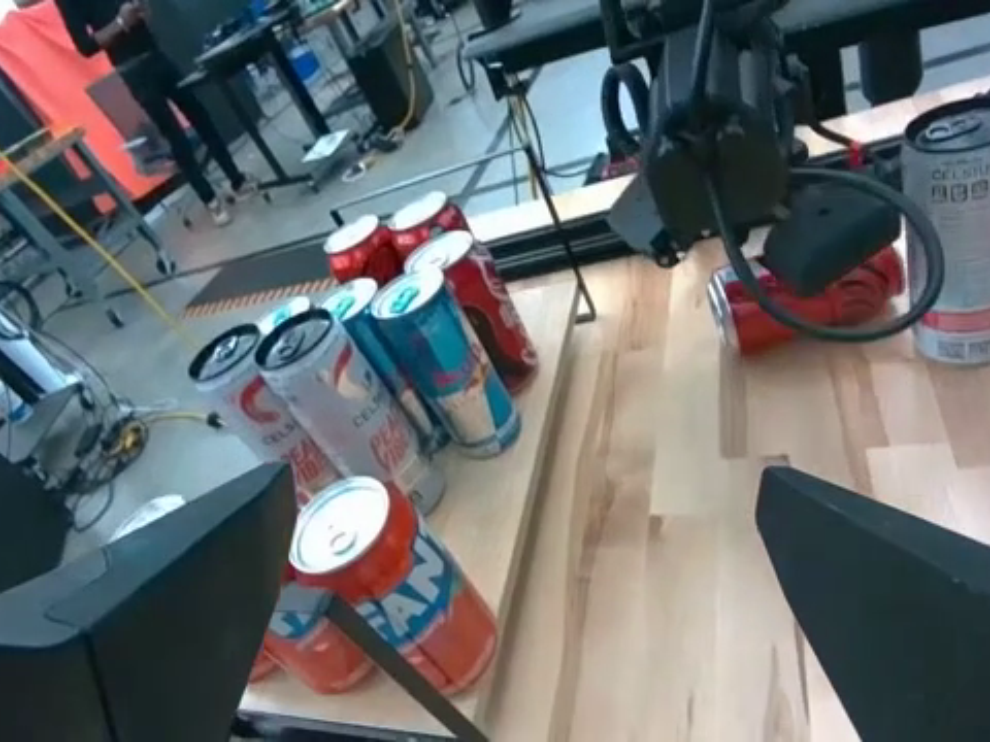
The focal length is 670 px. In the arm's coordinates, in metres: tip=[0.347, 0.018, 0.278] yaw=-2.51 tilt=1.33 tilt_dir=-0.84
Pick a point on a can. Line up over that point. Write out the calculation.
Can: pixel (968, 143)
Where the gripper would land: below the image
Error right in the image ~ 0.224 m
Error up in the image ~ 0.272 m
Image right, in the arm's axes = (cos(yaw), sin(yaw)) = (cos(-2.51), sin(-2.51)) = (-0.807, -0.590)
Image up, in the arm's axes = (-sin(yaw), cos(yaw)) = (0.590, -0.807)
Move = error right * image right + error up * image up = 0.224 * (-0.807, -0.590) + 0.272 * (0.590, -0.807) = (-0.020, -0.352) m
New position = tip + move = (0.347, 0.018) + (-0.020, -0.352) = (0.327, -0.334) m
Length of the move = sqrt((-0.020)**2 + (-0.352)**2) = 0.353 m
Lined up already (within 0.02 m)? 0.353 >= 0.02, so no
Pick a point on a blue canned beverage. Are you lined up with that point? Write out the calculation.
Blue canned beverage: pixel (413, 308)
Where the gripper would land: below the image
Error right in the image ~ -0.087 m
Error up in the image ~ 0.284 m
Image right, in the arm's axes = (cos(yaw), sin(yaw)) = (cos(-2.51), sin(-2.51)) = (-0.807, -0.590)
Image up, in the arm's axes = (-sin(yaw), cos(yaw)) = (0.590, -0.807)
Move = error right * image right + error up * image up = -0.087 * (-0.807, -0.590) + 0.284 * (0.590, -0.807) = (0.238, -0.178) m
New position = tip + move = (0.347, 0.018) + (0.238, -0.178) = (0.585, -0.160) m
Length of the move = sqrt(0.238**2 + (-0.178)**2) = 0.297 m
Lined up (within 0.02 m)? 0.297 >= 0.02, so no
